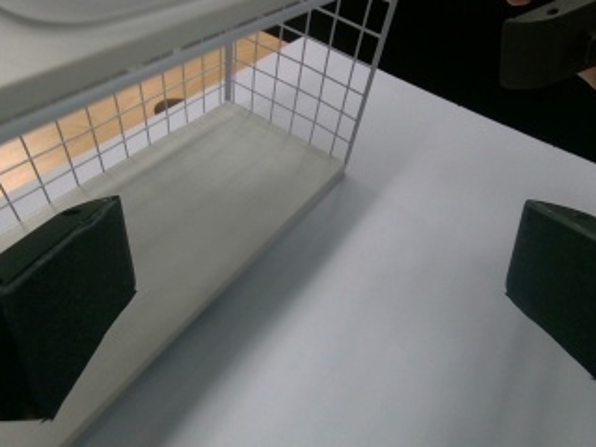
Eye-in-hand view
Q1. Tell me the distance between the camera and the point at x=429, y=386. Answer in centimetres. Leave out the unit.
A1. 27.5

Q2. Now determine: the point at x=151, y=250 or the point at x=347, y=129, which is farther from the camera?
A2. point at x=347, y=129

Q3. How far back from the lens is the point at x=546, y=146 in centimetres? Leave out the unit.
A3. 49.4

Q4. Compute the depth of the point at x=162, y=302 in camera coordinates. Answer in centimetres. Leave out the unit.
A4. 27.0

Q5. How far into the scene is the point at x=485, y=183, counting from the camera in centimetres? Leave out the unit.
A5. 42.9

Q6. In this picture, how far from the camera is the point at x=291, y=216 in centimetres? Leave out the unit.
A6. 34.0

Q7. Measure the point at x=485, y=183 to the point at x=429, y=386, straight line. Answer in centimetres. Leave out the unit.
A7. 24.3

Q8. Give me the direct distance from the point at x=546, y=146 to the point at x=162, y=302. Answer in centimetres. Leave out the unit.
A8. 47.7

